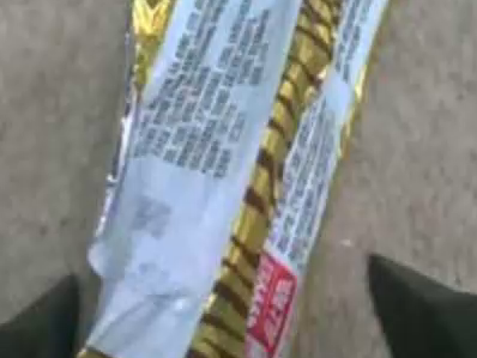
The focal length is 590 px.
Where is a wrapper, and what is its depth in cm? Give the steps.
Pixel: (260, 5)
Endpoints: (122, 128), (329, 182)
Apparent span = √((329 − 122)² + (182 − 128)²) = 214 px
Physical span ≈ 5.6 cm
Distance = focal length × physical span ÷ apparent span = 590 × 5.6 ÷ 214 = 15.4 cm
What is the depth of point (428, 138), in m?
0.171
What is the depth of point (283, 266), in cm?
14.5
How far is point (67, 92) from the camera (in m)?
0.153
